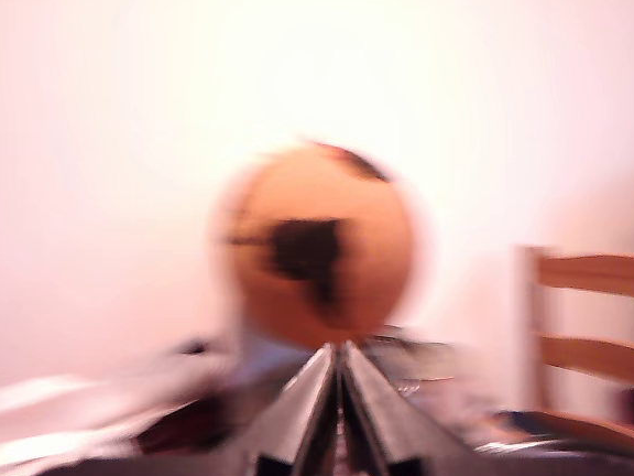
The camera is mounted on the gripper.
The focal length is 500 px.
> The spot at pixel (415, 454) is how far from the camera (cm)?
7.7 cm
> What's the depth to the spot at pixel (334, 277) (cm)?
47.1 cm
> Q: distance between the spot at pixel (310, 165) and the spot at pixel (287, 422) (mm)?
410 mm
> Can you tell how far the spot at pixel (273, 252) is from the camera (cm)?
48.0 cm
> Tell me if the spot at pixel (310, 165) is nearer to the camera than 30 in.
Yes
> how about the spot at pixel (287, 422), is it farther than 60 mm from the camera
Yes
